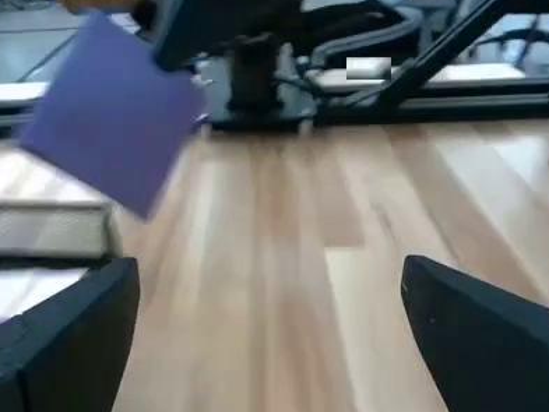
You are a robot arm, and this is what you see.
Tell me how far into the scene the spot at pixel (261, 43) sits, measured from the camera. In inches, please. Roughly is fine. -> About 18in
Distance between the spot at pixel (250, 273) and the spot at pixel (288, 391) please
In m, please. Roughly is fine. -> About 0.09m
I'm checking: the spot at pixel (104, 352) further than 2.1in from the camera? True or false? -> True
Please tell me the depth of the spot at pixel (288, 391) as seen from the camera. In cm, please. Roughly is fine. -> About 24cm
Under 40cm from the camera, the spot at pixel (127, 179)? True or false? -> True
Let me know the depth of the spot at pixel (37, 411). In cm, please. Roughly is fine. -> About 6cm
